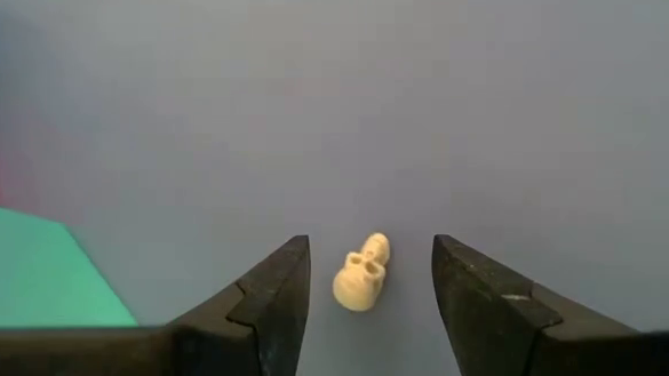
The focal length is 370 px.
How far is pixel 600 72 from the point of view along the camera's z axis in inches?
4.47

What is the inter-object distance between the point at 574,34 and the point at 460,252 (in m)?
0.084

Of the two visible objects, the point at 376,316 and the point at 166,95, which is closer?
the point at 376,316

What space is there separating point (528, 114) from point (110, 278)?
187 millimetres

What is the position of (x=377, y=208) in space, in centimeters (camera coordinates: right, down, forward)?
(1.5, 0.7, 13.2)

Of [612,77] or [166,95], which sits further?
[166,95]

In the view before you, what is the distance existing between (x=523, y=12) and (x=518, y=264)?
8.5cm

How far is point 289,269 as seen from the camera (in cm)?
7.8

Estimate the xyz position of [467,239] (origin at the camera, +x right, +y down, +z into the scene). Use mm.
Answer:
(43, 17, 119)

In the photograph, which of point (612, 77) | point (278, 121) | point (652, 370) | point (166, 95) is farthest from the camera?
point (166, 95)

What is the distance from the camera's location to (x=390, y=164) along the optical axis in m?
0.133

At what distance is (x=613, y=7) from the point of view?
0.116 m

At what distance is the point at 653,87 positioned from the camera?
0.108m

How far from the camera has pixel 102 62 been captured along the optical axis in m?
0.203

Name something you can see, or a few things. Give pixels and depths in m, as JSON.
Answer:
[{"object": "grey table", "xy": [432, 101], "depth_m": 0.131}, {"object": "small white skull trinket", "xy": [363, 276], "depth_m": 0.117}]

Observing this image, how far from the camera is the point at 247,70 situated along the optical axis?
165 mm

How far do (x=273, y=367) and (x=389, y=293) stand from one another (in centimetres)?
6.7

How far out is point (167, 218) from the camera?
0.545 feet
